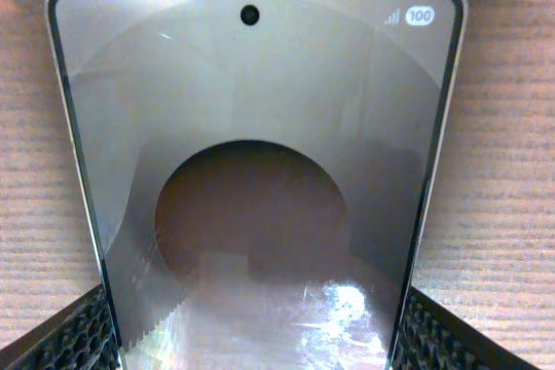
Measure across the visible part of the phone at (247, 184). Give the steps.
True size ~ 8.3 cm
Edges: (81, 184), (432, 184)
Size in the image = 432 - 81 = 351 px
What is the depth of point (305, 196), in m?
0.078
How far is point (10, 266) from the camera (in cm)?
9.2
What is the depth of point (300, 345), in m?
0.091
